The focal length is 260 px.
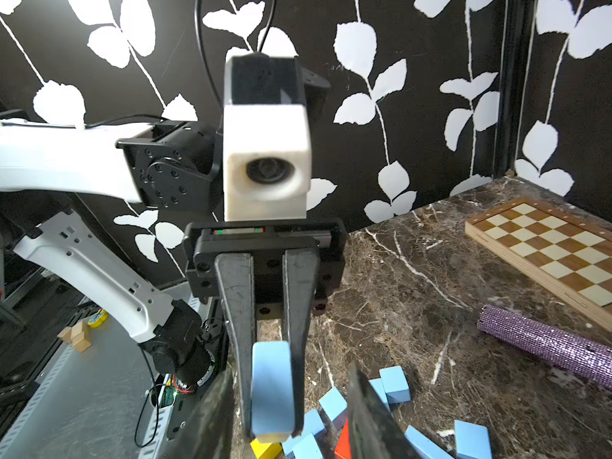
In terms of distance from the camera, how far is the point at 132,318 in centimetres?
35.4

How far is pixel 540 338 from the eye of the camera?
13.13 inches

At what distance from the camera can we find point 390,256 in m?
0.558

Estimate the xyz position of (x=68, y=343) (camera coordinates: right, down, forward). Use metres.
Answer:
(-0.616, 0.275, 0.610)

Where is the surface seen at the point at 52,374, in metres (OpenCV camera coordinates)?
(-0.606, 0.323, 0.558)

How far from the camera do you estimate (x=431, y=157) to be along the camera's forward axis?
65.5 centimetres

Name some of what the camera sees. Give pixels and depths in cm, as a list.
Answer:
- chessboard [565,255]: 41.5 cm
- blue block [271,389]: 10.4 cm
- purple glitter roll [573,352]: 31.3 cm

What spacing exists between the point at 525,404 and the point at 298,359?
352 millimetres

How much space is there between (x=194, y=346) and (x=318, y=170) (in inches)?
17.22

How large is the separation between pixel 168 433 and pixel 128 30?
0.650 metres

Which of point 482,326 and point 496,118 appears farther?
point 496,118

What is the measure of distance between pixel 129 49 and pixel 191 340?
1.672 ft

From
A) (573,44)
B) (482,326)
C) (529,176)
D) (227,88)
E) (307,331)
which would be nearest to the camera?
(227,88)

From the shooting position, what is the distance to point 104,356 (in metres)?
0.554

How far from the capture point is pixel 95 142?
0.201 meters

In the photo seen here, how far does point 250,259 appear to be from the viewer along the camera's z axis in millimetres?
141

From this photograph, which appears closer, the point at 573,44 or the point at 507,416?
the point at 507,416

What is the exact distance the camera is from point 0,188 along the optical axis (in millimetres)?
227
